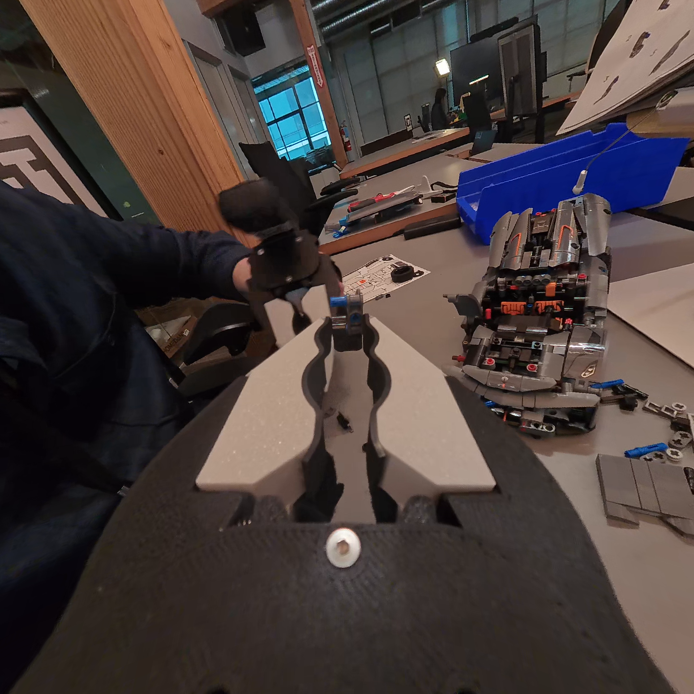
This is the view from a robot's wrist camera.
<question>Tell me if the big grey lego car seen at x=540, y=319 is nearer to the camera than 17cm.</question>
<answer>no</answer>
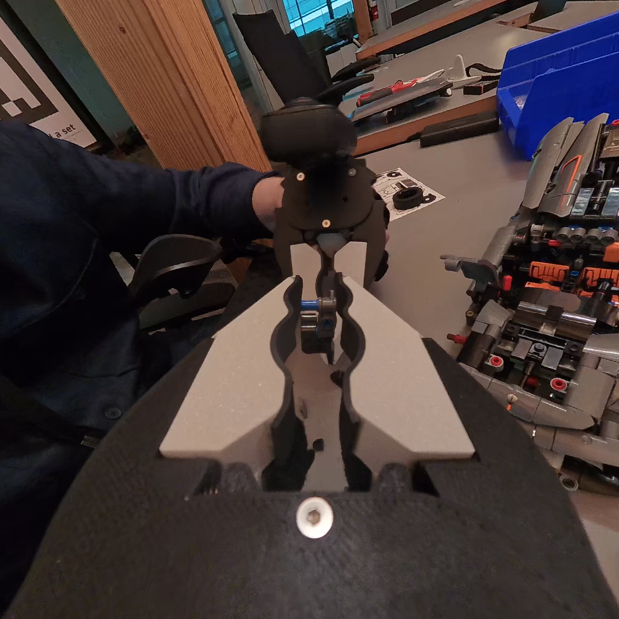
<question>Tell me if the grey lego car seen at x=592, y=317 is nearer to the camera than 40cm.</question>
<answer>yes</answer>
